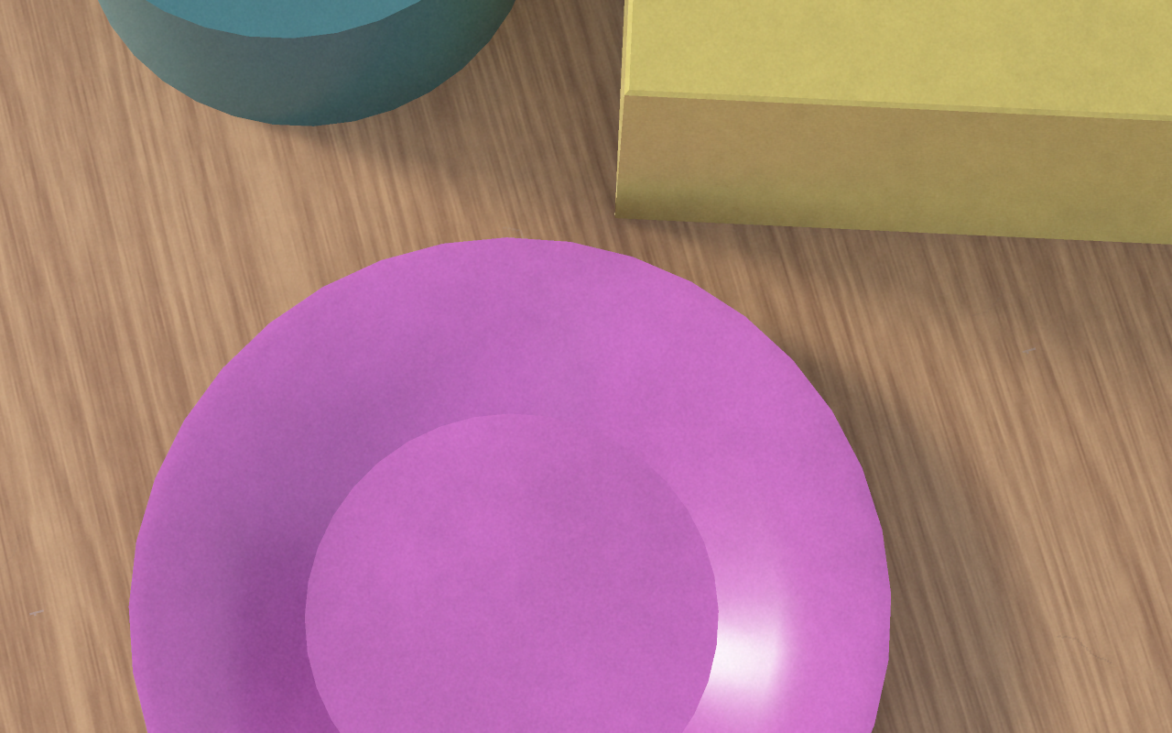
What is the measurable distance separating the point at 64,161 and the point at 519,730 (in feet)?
0.498

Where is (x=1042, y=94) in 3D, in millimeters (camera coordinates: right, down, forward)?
(83, -49, 481)

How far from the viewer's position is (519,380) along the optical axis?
0.532 meters

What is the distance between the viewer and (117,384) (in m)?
0.538

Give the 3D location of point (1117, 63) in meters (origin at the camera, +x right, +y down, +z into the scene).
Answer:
(0.097, -0.055, 0.482)

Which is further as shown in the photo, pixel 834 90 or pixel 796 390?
pixel 796 390

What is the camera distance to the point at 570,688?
0.519 m

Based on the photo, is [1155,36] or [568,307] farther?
[568,307]

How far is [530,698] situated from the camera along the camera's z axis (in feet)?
1.701

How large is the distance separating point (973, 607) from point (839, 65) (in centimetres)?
11.7

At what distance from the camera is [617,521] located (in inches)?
20.78

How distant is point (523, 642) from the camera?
52.1cm

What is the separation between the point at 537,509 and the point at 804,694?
0.065 m

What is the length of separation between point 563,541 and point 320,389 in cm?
5.7

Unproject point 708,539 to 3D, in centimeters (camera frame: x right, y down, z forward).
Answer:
(2.4, 3.4, 52.7)

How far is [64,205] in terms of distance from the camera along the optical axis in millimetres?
548

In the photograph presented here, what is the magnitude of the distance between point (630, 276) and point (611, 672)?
0.256 ft

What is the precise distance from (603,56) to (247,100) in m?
0.075

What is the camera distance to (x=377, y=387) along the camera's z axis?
0.528 meters

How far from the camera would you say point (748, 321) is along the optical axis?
20.60 inches
